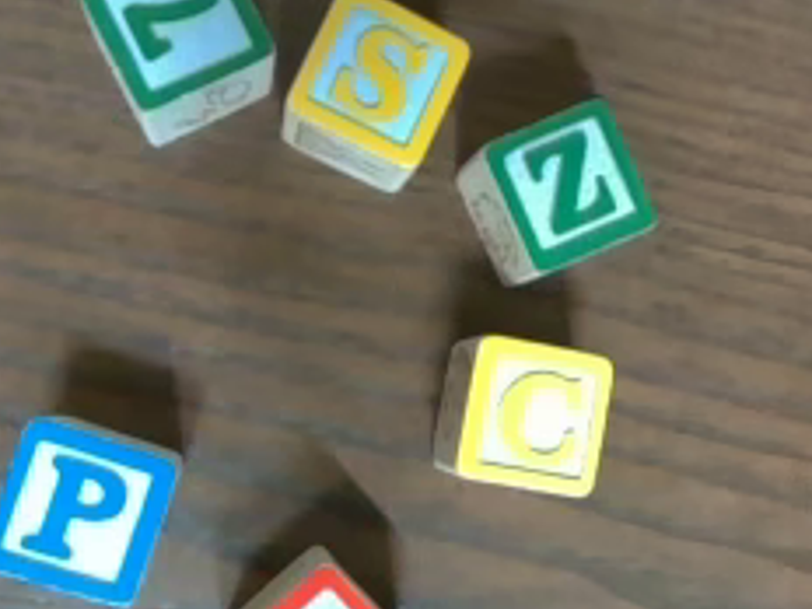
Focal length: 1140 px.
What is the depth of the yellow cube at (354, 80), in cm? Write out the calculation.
Actual span ≈ 2.9 cm
Opposite edges: (309, 58), (438, 122)
Span in pixels = sqrt((438 - 309)^2 + (122 - 58)^2) = 144 px
Distance from the camera = focal length * actual span / span in pixels = 1140 * 2.9 / 144 = 23.0 cm
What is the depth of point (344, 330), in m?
0.260
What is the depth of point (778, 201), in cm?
28.1
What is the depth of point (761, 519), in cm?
27.7
